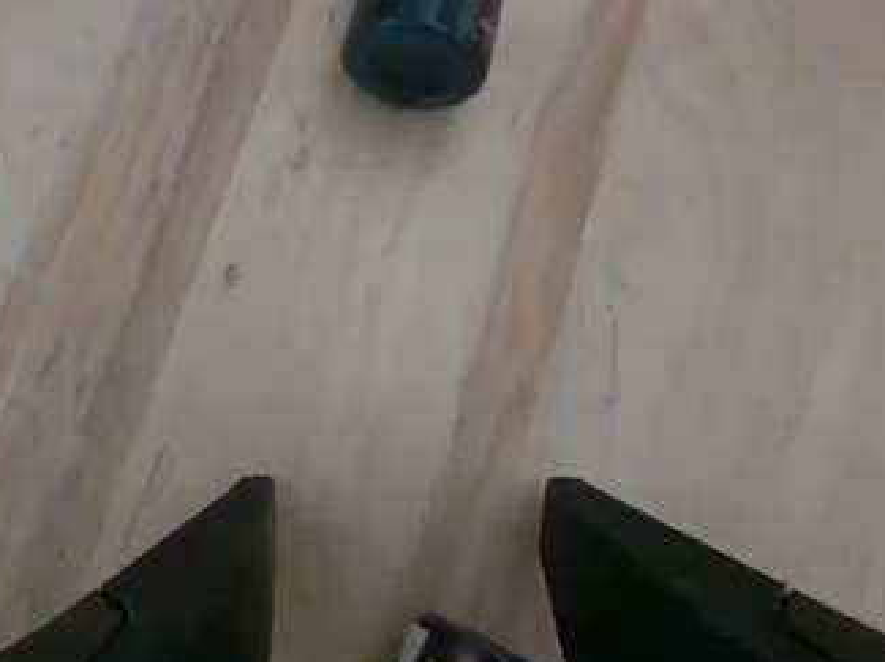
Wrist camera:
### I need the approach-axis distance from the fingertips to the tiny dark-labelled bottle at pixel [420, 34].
0.3 inches

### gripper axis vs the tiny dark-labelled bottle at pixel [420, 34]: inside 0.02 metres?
no

